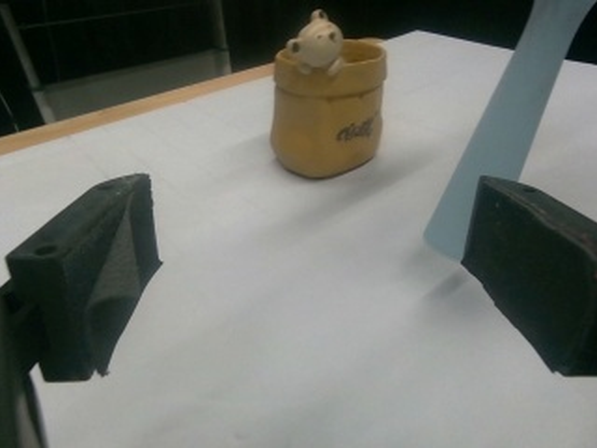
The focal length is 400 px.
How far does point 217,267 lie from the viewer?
220mm

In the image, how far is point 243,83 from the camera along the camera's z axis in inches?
18.36

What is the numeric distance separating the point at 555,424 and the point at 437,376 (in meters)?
0.043

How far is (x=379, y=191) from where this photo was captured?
274 millimetres

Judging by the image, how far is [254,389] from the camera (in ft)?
0.531

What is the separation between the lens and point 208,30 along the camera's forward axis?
1.657 meters

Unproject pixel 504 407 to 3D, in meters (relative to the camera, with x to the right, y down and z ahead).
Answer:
(0.078, 0.070, 0.153)

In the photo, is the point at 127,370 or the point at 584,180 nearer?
the point at 127,370

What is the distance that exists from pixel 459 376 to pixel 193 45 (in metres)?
1.770

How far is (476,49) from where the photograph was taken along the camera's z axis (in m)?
0.534

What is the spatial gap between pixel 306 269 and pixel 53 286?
0.511 ft

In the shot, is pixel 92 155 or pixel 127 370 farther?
pixel 92 155

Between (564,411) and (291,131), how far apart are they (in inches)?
8.27

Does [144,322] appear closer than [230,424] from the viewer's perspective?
No

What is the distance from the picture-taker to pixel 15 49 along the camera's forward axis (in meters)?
1.286

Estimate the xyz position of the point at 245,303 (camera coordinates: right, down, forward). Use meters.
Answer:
(-0.026, 0.039, 0.199)

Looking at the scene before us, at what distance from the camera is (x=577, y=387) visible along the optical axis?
15.9 cm

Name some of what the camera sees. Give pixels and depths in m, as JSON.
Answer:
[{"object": "small yellow pot", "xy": [327, 107], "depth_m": 0.258}]
